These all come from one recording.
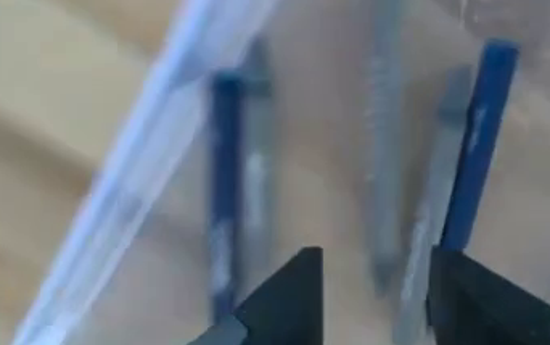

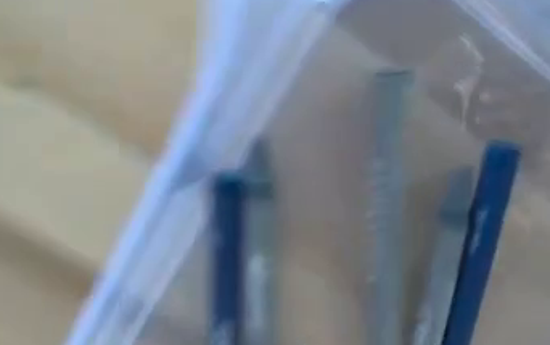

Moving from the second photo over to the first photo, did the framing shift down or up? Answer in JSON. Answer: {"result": "down"}
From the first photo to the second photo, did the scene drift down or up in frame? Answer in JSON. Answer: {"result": "down"}
